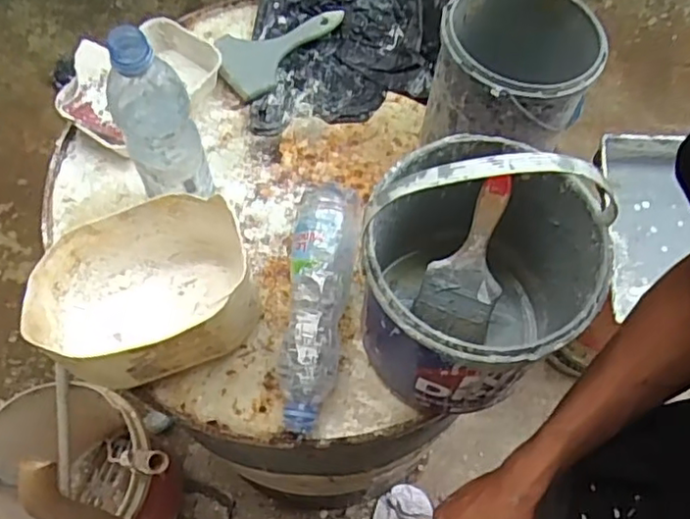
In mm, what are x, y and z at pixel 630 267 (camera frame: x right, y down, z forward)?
(532, 15, 1166)

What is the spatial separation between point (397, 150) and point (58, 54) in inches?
65.72

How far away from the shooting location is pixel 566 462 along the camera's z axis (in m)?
0.470

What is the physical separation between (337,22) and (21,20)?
1.740 metres

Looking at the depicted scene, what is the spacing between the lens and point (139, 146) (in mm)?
551

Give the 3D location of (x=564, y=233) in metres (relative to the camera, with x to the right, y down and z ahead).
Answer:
(0.183, -0.021, 0.523)

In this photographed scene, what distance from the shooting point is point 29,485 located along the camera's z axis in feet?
2.276

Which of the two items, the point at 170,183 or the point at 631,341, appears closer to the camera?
the point at 631,341

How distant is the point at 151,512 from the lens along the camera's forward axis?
1.395 meters

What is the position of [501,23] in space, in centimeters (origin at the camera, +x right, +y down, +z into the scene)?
(15.5, -23.4, 62.5)

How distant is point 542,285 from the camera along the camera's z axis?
0.597 m

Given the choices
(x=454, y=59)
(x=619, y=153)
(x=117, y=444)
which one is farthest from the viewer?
(x=117, y=444)

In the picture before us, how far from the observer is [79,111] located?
27.68 inches

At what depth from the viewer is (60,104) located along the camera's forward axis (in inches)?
27.96

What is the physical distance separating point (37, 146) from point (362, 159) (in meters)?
1.491

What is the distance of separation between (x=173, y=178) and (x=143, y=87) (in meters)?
0.086

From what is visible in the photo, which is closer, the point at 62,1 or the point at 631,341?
the point at 631,341

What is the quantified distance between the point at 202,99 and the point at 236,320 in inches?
12.54

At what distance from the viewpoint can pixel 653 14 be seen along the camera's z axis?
2194mm

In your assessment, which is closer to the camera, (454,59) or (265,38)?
(454,59)

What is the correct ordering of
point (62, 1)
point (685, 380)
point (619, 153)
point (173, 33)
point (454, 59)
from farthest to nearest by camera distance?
point (62, 1) > point (619, 153) > point (173, 33) > point (454, 59) > point (685, 380)

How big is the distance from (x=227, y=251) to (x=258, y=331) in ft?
0.306

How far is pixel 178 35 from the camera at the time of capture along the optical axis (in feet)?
2.528
